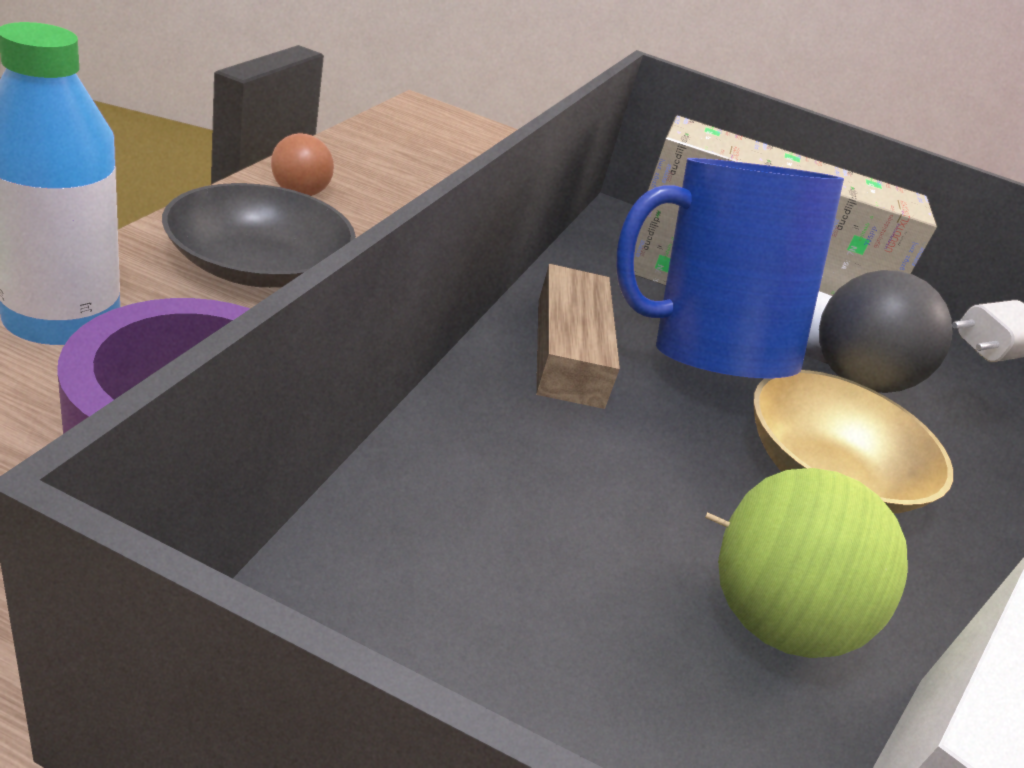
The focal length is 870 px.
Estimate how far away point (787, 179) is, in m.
0.450
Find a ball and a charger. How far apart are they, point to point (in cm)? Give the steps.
Ball: pixel (885, 331), depth: about 48.7 cm
Charger: pixel (994, 330), depth: about 49.9 cm
Gap in the image plane: about 6.8 cm
Depth gap = 49.9 - 48.7 = 1.2 cm
Total distance = sqrt(gap in the image plane^2 + depth gap^2) = sqrt(6.8^2 + 1.2^2) = 6.9 cm
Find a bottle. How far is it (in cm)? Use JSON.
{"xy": [53, 190], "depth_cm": 38.5}
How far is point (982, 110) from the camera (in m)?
2.587
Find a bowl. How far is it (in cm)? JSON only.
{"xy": [851, 437], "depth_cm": 51.0}
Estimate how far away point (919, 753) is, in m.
0.261
